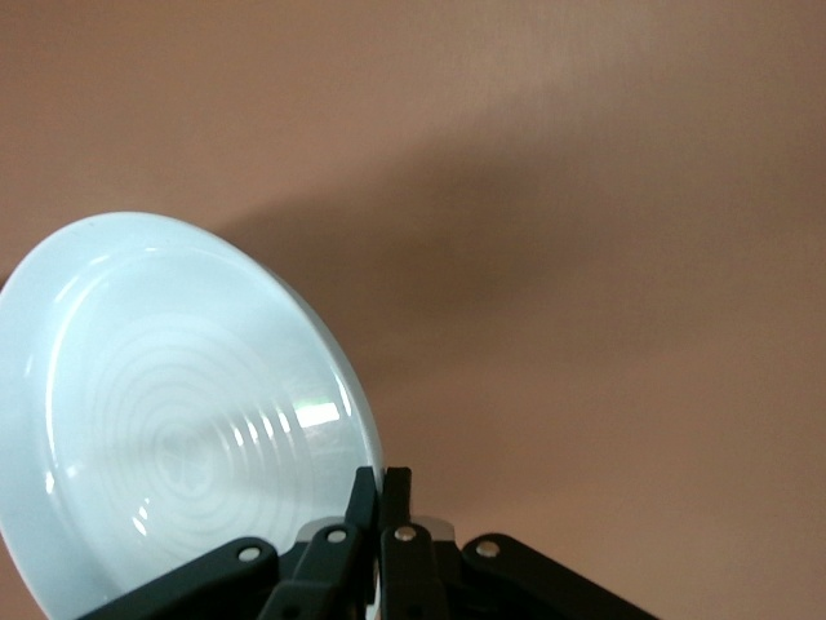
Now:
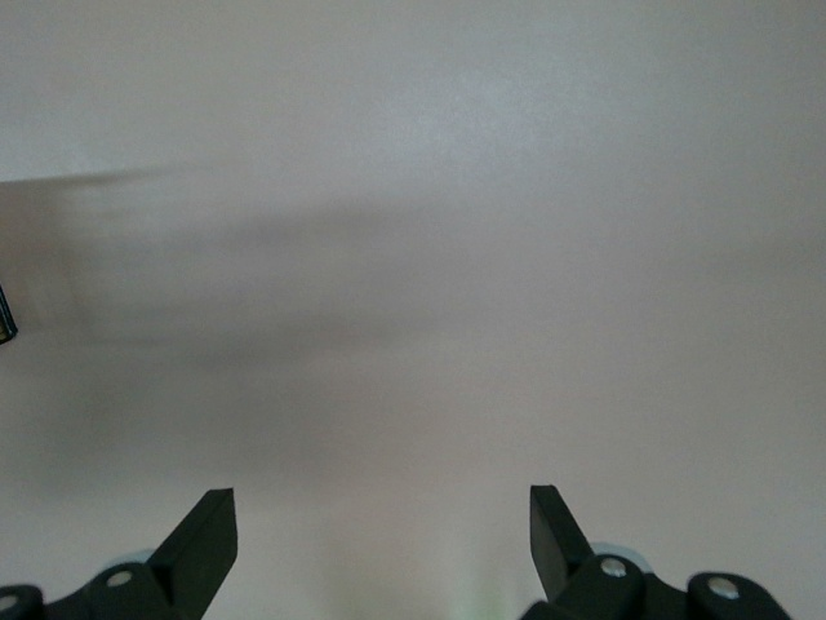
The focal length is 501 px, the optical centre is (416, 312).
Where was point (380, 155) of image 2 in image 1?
[332, 158]
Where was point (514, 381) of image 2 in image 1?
[610, 430]
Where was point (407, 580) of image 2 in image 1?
out of view
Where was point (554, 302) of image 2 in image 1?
[649, 309]
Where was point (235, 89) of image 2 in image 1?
[125, 124]
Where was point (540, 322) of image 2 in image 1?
[632, 341]
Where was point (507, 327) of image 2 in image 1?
[583, 358]
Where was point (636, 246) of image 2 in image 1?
[777, 190]
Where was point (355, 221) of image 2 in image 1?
[326, 258]
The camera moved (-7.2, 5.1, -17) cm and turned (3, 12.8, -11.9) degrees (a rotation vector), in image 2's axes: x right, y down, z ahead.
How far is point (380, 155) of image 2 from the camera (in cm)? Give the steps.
In image 1: (332, 158)
Lens distortion: small
Corrected for the turn = (332, 158) rotated by (-3, -12.8, 11.9) degrees = (247, 152)
Disparity in x = 247 - 380 = -133 px
Pixels from centre = 247 - 416 = -169 px
Depth = (focal length * move right - pixels from centre * move ahead) / disparity = (501 * (-7.2) - (-169) * (-17)) / (-133) = (-3607.2 - 2873) / (-133) = -6480.2 / (-133) = 48.7 cm
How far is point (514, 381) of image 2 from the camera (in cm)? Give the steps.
In image 1: (610, 430)
Lens distortion: small
Corrected for the turn = (610, 430) rotated by (-3, -12.8, 11.9) degrees = (463, 476)
Disparity in y = 476 - 381 = 95 px
Pixels from centre = 476 - 312 = 164 px
Depth = (focal length * move down - pixels from centre * move ahead) / disparity = (501 * 5.1 - 164 * (-17)) / 95 = (2555.1 - (-2788)) / 95 = 5343.1 / 95 = 56.2 cm
